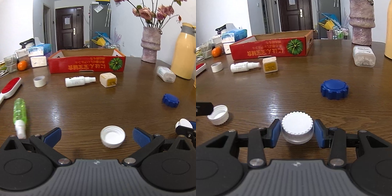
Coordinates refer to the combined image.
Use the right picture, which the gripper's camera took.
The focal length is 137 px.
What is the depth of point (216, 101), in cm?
27.8
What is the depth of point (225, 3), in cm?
239.7
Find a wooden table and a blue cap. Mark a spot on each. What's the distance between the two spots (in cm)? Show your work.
Wooden table: at (297, 86), depth ≈ 30.2 cm
Blue cap: at (334, 89), depth ≈ 24.4 cm
Offset across the image ≈ 6.9 cm
Depth offset = 30.2 − 24.4 = 5.8 cm
Straight-line distance = √(offset across the image² + depth offset²) = √(6.9² + 5.8²) = 9.0 cm
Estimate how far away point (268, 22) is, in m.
3.772
